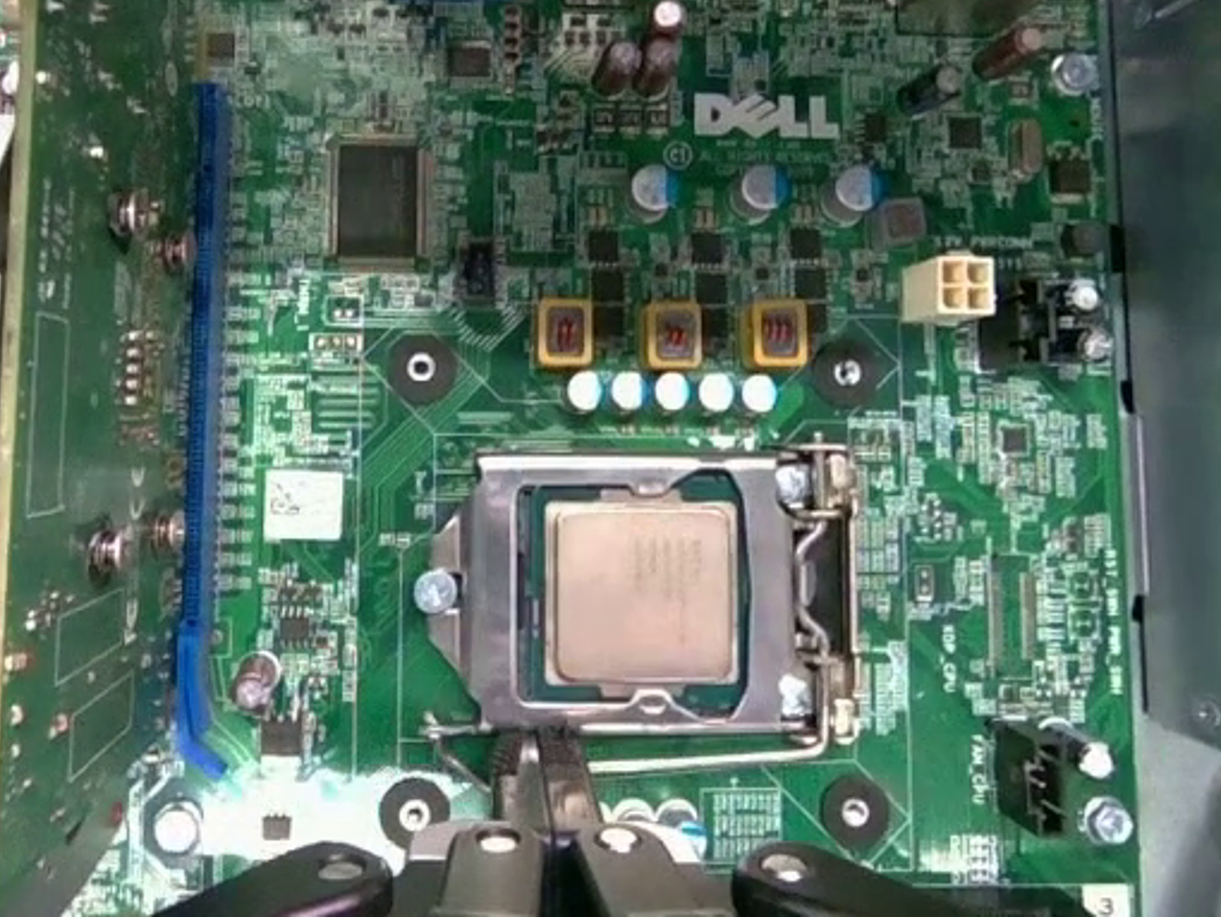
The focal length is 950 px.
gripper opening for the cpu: 0.03 metres
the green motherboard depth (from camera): 0.17 metres
